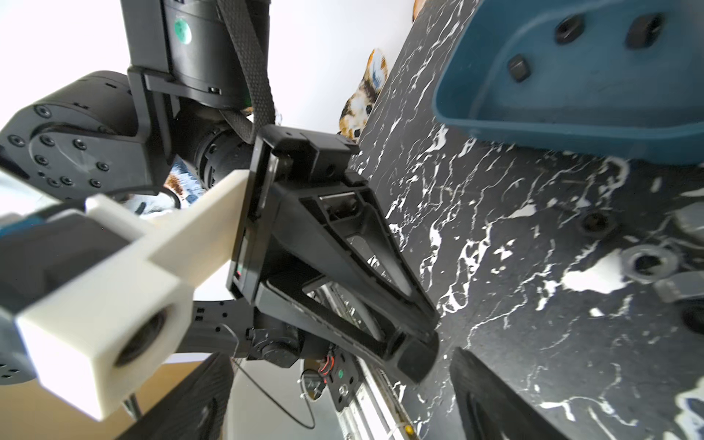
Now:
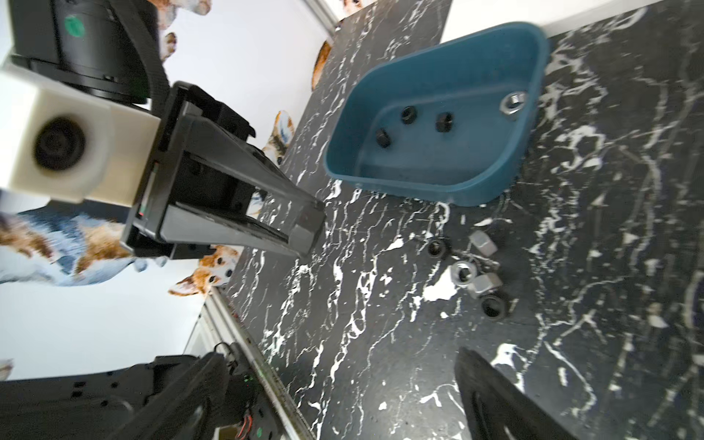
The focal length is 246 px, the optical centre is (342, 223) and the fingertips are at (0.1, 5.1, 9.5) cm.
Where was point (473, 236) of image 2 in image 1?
[684, 212]
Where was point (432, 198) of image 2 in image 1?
[598, 152]
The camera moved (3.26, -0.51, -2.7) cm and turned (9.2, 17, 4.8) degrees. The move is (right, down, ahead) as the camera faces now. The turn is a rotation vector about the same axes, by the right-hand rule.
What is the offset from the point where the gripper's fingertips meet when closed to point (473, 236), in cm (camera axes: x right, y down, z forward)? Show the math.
In image 1: (684, 212)
Lens distortion: small
Without the rotation = (684, 212) rotated by (-9.2, -17, -4.8) degrees = (529, 231)
Parallax in x = 529 - 473 = 56 px
Pixels from centre = 529 - 342 = 187 px
Depth = (focal length * move right - pixels from centre * move ahead) / parallax = (246 * 3.26 - 187 * (-2.7)) / 56 = (801.96 - (-504.9)) / 56 = 1306.86 / 56 = 23.3 cm
Right of the camera = (x - centre x) * depth / focal length = (473 - 342) * 23.3 / 246 = 12.4 cm
Down from the camera = (y - centre y) * depth / focal length = (236 - 223) * 23.3 / 246 = 1.2 cm
From the fingertips = (right, down, depth) - fingertips = (12.4, 1.2, 23.3) - (0.1, 5.1, 9.5) = (12.3, -3.9, 13.8) cm
Is that point where the fingertips would close? no
